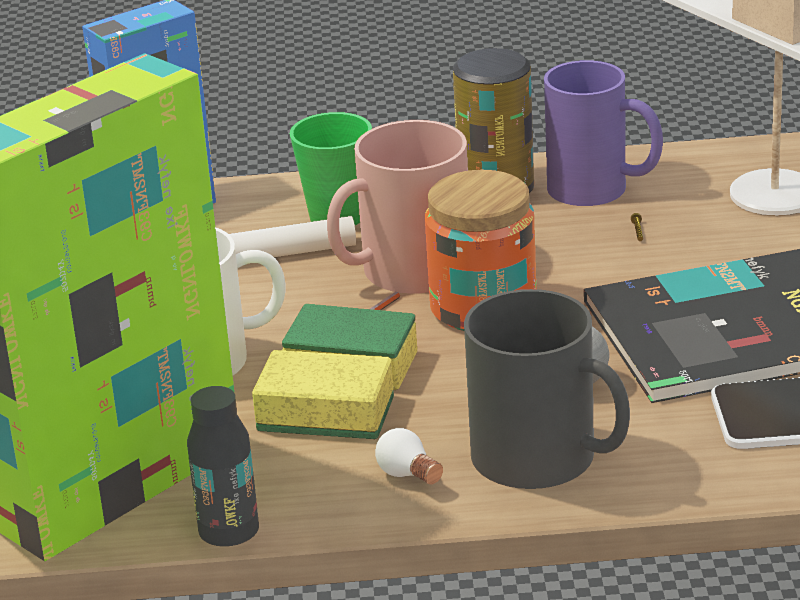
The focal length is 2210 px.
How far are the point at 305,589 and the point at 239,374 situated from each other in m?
0.80

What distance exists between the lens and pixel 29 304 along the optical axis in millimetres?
1421

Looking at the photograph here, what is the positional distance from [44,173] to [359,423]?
334mm

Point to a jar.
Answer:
[477, 241]

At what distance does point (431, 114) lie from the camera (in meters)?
3.47

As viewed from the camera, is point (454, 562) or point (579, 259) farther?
point (579, 259)

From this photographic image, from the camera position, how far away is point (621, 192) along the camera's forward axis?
1.91 meters

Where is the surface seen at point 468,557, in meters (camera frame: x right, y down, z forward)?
(0.047, 0.176, 1.510)

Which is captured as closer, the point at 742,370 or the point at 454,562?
the point at 454,562

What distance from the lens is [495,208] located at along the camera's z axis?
1683mm

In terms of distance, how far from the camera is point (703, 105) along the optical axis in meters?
3.44

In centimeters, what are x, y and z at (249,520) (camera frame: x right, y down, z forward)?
(-10.3, 15.1, 150.9)

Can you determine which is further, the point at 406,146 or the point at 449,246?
the point at 406,146

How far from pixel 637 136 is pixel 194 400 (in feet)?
6.50

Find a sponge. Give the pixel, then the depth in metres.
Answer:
(355, 334), 1.672 metres

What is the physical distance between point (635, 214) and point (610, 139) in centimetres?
6.8

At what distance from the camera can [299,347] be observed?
1.67 m

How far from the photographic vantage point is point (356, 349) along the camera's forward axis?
1.66 metres

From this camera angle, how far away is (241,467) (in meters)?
1.49
